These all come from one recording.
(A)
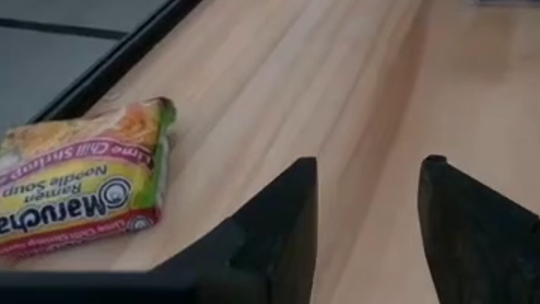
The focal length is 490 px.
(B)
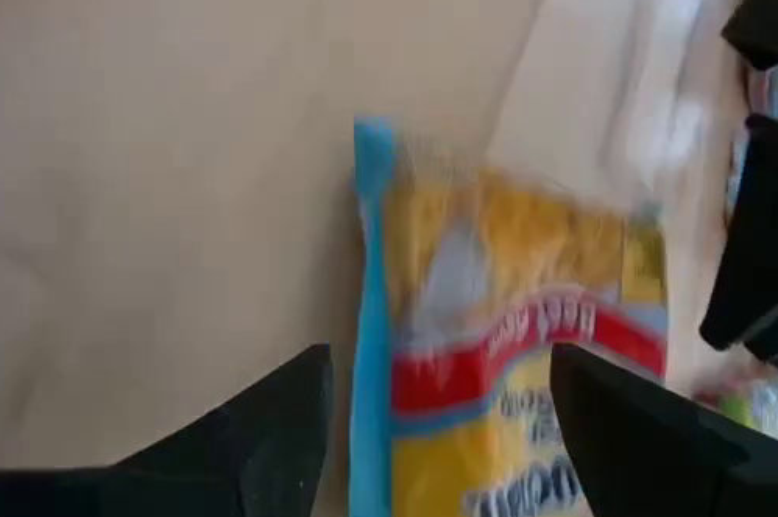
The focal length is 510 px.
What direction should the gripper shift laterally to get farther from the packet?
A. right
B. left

B

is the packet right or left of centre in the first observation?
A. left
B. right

A

